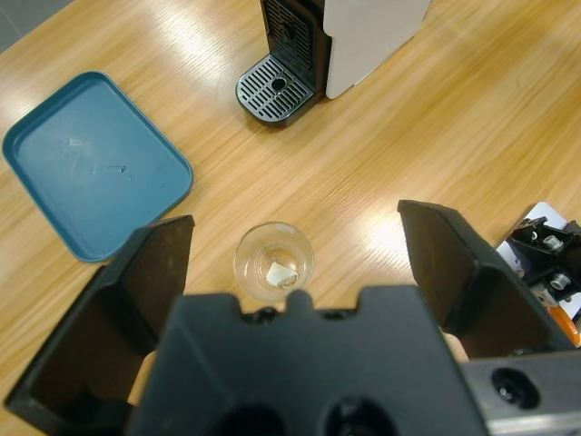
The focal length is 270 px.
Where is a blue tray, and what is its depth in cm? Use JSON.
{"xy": [93, 163], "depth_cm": 34.0}
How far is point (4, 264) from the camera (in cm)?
31.4
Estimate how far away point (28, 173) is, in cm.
33.8
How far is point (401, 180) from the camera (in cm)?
33.6
